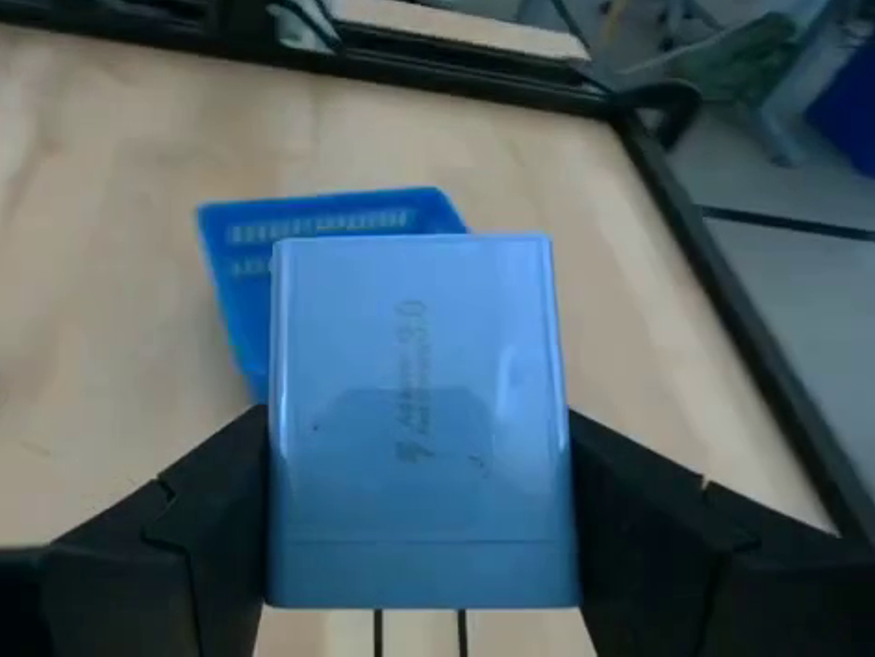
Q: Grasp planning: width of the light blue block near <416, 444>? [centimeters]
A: 4.1 centimeters
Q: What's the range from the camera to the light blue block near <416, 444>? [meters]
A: 0.081 meters
